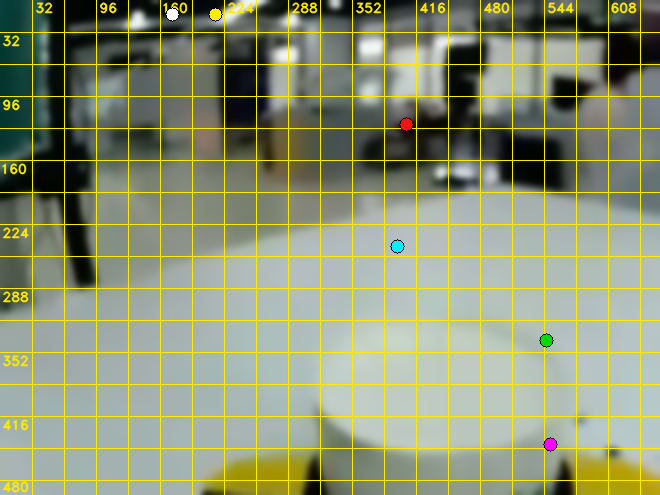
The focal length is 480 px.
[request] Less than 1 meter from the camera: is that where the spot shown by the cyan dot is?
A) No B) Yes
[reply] B) Yes
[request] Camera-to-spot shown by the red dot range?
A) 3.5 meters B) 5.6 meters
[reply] B) 5.6 meters
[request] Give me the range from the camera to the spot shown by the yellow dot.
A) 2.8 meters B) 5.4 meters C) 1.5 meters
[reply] B) 5.4 meters
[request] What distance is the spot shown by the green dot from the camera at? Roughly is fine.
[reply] 0.3 meters
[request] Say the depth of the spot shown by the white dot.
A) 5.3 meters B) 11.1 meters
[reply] A) 5.3 meters
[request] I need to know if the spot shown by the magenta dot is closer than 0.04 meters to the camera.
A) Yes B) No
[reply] B) No
